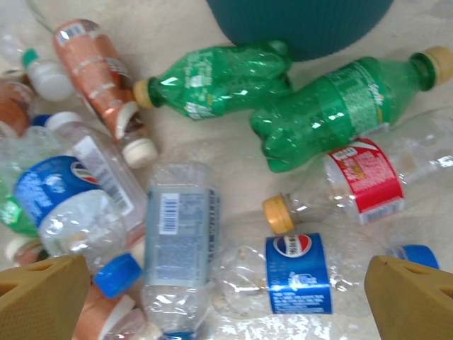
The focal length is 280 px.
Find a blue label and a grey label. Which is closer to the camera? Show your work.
Blue label: at (298, 273), depth: about 19.0 cm
Grey label: at (177, 248), depth: about 21.5 cm
Depths: 19.0 < 21.5
Answer: blue label
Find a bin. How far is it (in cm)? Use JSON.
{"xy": [304, 21], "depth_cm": 22.4}
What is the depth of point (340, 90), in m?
0.20
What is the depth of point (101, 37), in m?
0.29
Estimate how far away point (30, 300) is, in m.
0.07
